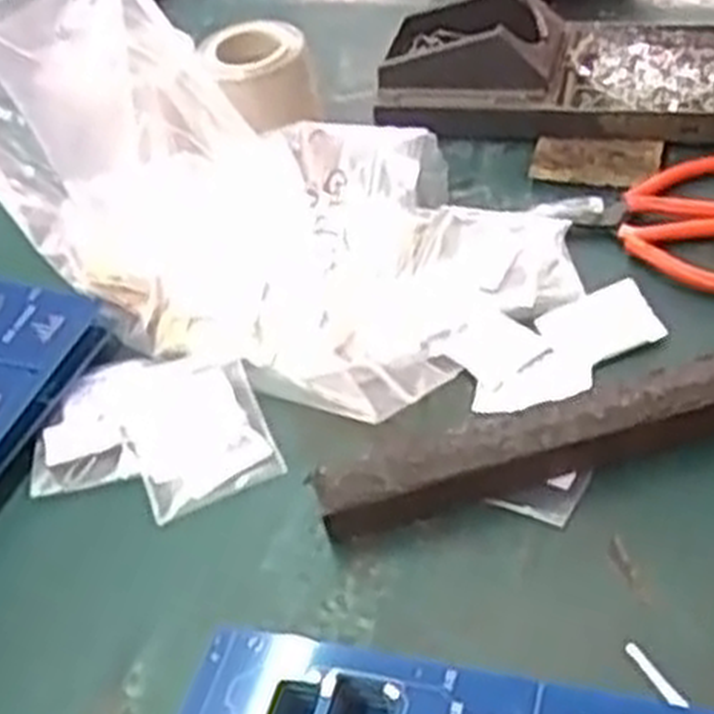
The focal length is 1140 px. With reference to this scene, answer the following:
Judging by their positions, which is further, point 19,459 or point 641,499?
point 19,459

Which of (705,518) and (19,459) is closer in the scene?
(705,518)

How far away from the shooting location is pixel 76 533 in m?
0.403

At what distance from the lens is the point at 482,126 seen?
517 millimetres

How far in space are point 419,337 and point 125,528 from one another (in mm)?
126

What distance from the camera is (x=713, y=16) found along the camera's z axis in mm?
540

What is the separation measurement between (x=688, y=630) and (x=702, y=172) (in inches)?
8.39

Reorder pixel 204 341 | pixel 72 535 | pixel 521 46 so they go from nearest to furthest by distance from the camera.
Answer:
1. pixel 72 535
2. pixel 204 341
3. pixel 521 46

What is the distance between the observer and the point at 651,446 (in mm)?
376

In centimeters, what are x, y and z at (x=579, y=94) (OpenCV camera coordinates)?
(10.1, -11.9, 50.8)

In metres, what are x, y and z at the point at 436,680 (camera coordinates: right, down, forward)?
(0.022, 0.089, 0.321)

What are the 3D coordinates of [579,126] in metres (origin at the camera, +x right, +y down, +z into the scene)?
(0.099, -0.103, 0.501)

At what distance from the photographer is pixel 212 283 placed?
0.453m

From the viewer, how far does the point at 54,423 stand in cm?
43.4

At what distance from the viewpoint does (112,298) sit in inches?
18.68

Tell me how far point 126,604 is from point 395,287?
152mm

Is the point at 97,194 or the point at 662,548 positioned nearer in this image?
the point at 662,548

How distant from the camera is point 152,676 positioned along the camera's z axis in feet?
1.178

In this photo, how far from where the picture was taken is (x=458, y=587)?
36.3 centimetres

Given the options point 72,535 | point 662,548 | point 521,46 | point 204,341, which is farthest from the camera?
point 521,46

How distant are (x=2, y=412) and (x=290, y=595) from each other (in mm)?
132

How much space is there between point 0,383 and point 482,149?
0.228 m

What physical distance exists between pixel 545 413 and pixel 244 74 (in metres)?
0.199
